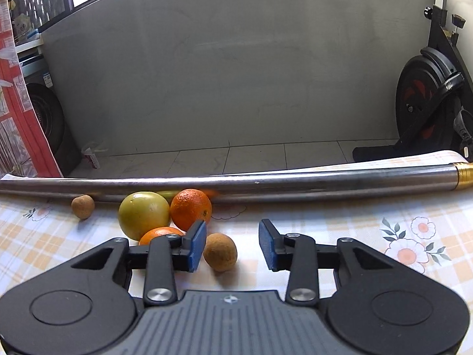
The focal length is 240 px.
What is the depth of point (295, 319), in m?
0.047
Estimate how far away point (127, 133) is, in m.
1.380
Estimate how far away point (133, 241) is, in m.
0.211
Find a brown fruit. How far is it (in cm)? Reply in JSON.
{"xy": [220, 253], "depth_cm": 16.4}
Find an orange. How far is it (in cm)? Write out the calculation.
Location: (191, 206)
Endpoints: (170, 216), (210, 200)
Span in pixels = √((210 − 170)² + (216 − 200)²) = 43 px
True span ≈ 3.5 cm
Depth = focal length × true span ÷ span in pixels = 240 × 3.5 ÷ 43 = 19.5 cm
